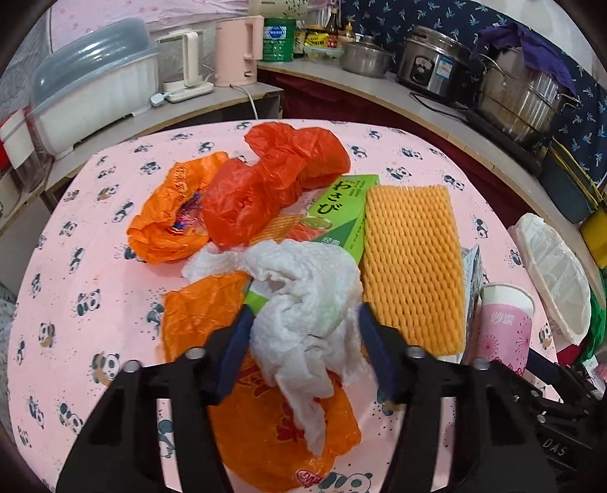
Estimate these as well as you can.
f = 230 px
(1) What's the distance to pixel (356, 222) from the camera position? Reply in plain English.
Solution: About 16.5 centimetres.
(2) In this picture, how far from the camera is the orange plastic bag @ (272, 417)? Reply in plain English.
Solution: Its depth is about 9.0 centimetres.
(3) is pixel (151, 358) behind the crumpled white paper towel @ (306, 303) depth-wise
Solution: yes
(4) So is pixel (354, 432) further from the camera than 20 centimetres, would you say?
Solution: no
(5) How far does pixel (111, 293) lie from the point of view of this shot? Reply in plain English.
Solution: It's about 14.8 centimetres away.
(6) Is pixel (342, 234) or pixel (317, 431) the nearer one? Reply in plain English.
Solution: Closer: pixel (317, 431)
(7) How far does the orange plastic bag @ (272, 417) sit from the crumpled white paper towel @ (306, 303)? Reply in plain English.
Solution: I get 6.1 centimetres.
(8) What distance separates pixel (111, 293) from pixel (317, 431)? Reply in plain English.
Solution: Close to 19.0 centimetres.
